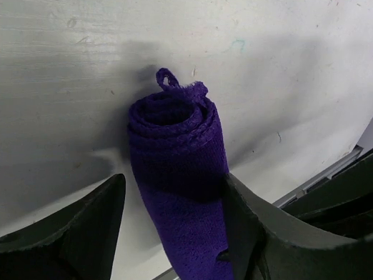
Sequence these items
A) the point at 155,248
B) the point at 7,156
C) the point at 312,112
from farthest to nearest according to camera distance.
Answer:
the point at 312,112, the point at 155,248, the point at 7,156

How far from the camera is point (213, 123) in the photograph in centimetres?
12.3

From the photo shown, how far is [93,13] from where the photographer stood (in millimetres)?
103

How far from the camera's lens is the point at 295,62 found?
0.747ft

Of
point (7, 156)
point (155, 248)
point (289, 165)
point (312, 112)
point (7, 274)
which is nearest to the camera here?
point (7, 274)

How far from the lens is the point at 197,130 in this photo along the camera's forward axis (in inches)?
4.61

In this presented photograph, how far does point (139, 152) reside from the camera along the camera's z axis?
0.388ft

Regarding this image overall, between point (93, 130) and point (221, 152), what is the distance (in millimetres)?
61

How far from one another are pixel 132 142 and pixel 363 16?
0.282 m

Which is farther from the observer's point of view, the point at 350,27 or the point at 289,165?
the point at 289,165

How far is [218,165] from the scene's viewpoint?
5.21 inches

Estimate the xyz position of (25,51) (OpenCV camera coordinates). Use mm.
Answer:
(-55, -31, 95)

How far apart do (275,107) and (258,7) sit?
107mm

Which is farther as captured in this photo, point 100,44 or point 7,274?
point 100,44

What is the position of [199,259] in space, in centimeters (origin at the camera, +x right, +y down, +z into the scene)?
(0.8, 7.2, 16.9)

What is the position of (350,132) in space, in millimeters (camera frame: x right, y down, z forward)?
(310, -13, 522)

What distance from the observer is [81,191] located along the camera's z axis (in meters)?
0.148

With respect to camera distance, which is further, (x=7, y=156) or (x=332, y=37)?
(x=332, y=37)

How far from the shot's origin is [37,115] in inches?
4.32

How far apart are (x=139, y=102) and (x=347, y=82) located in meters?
0.318

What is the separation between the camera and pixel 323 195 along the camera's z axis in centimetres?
17.4

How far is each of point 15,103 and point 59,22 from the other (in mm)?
34

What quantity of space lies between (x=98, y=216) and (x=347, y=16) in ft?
0.884
